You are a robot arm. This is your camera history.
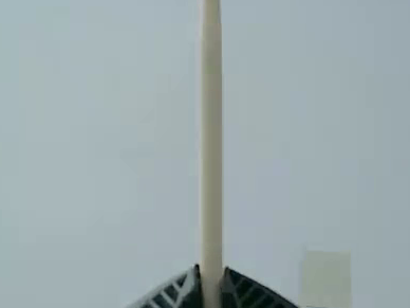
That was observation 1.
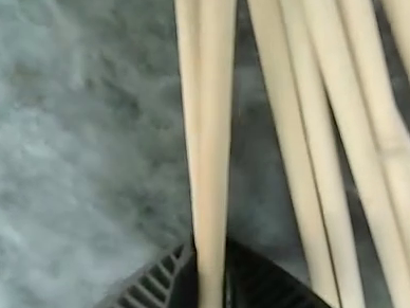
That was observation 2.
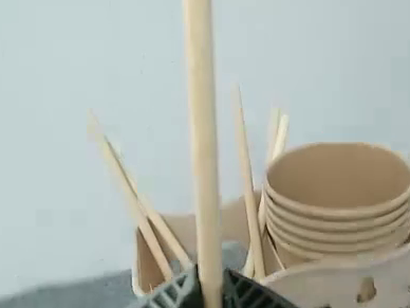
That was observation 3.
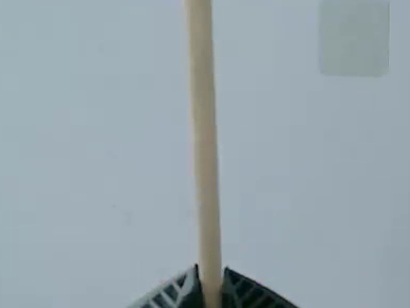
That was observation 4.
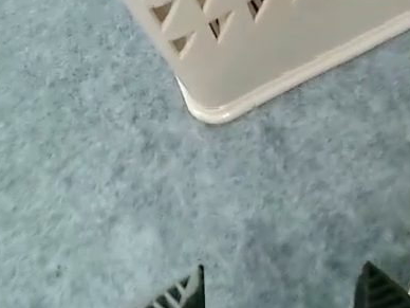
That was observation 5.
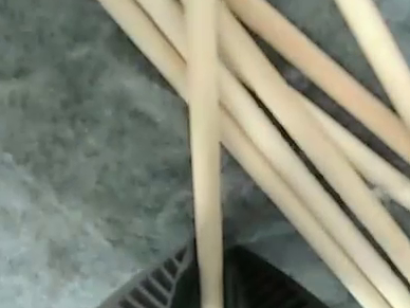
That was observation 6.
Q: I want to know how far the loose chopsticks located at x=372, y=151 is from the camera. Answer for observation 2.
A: 9.8 centimeters
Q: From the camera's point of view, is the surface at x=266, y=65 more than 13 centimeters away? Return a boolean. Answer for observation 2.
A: false
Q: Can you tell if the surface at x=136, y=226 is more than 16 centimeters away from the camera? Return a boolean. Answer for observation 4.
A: true
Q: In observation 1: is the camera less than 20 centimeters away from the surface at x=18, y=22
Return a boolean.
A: false
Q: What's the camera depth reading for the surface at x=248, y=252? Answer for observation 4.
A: 35.1 centimeters
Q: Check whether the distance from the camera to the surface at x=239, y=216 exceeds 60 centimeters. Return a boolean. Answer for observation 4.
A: false
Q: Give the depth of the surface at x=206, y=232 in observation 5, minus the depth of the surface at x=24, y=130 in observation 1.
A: -27.8 centimeters
